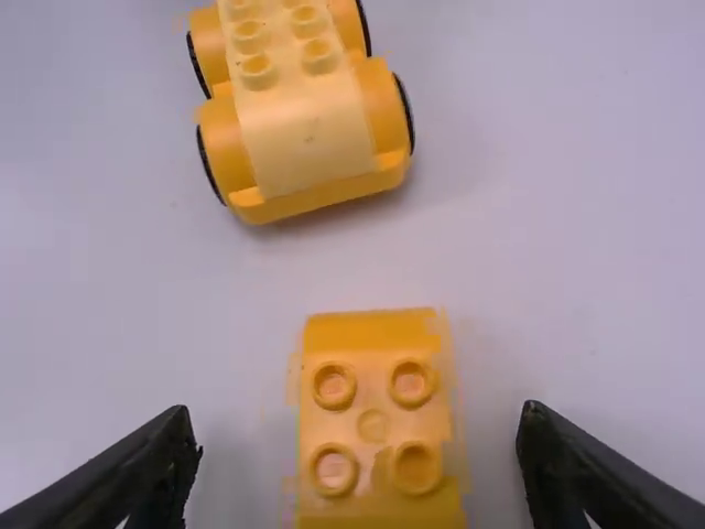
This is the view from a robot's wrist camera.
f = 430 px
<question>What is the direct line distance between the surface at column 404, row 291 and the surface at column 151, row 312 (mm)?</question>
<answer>approx 76 mm</answer>
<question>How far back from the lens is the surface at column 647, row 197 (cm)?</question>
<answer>The surface at column 647, row 197 sits about 13.0 cm away.</answer>
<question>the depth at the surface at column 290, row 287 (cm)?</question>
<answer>The depth is 12.9 cm.</answer>
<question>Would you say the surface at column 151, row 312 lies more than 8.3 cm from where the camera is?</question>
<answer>Yes</answer>
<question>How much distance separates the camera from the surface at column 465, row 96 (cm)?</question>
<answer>Approximately 15.8 cm.</answer>
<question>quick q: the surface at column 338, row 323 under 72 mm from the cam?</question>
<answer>No</answer>
